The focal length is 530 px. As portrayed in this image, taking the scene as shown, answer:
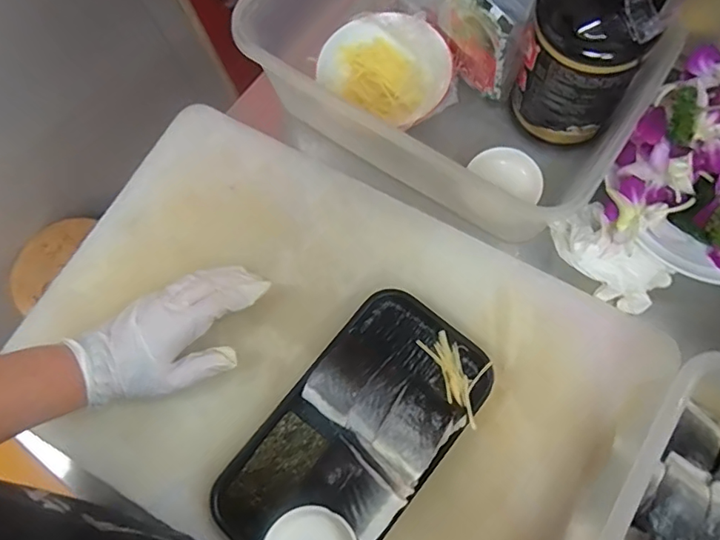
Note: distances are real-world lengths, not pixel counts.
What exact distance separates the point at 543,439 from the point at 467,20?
1.215ft

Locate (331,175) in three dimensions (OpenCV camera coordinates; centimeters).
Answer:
(-2.9, -9.6, 53.8)

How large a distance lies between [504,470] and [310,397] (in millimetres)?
172

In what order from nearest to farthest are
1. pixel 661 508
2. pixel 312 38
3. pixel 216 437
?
pixel 661 508 < pixel 216 437 < pixel 312 38

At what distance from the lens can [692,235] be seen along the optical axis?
44.7cm

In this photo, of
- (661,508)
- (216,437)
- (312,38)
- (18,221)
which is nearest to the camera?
(661,508)

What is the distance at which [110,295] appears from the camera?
50.8cm

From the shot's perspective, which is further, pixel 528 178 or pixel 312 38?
pixel 312 38

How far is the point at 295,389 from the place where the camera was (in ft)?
1.474

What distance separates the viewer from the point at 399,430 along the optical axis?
41.6 cm

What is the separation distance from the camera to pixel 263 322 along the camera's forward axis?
49.1 centimetres

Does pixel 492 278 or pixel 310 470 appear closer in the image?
pixel 310 470

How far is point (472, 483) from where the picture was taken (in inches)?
17.00

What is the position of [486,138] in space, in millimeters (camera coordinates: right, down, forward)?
(135, -140, 554)

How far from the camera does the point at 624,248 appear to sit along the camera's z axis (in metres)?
0.444

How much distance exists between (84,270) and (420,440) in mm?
354

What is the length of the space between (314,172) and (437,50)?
6.67 inches

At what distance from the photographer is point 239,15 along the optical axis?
18.49 inches

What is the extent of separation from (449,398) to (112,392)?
276 mm

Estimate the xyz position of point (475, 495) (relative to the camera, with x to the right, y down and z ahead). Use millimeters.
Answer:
(96, 186, 429)

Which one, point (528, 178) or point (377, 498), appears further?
point (528, 178)

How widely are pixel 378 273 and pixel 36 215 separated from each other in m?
1.001

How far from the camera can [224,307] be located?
18.25 inches
